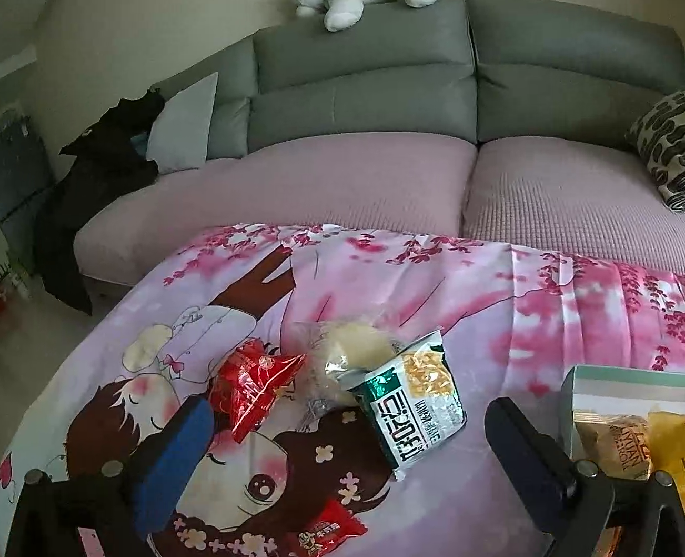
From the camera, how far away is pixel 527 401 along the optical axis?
0.177m

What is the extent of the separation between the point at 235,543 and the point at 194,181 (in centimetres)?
90.5

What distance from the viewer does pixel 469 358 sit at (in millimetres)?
216

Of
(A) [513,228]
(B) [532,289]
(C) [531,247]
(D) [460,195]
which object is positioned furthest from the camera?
(D) [460,195]

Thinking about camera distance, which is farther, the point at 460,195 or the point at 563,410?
the point at 460,195

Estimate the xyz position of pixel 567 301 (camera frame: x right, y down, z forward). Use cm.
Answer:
(19.8, 1.6, 23.5)

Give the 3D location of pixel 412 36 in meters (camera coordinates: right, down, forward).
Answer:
(0.201, -0.725, 0.744)

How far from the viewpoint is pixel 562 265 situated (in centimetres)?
27.7

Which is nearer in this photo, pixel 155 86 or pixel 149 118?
pixel 149 118

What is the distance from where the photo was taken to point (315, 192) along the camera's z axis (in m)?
0.542

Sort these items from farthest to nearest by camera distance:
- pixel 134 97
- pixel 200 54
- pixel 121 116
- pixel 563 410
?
pixel 134 97, pixel 200 54, pixel 121 116, pixel 563 410

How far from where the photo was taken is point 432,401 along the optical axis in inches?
6.44

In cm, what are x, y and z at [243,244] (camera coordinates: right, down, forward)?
(-13.2, -4.7, 41.5)

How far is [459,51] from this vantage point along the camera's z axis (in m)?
0.733

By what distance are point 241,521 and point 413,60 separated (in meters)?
1.041

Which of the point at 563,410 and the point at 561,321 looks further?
the point at 561,321

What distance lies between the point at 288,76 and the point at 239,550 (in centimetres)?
121.4

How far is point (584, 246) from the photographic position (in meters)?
0.300

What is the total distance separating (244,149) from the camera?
3.579 ft

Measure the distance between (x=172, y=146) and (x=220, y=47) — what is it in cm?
58.4

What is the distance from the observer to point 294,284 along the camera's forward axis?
31.4 centimetres

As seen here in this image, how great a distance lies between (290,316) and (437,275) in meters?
0.139

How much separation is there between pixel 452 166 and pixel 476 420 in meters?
0.552
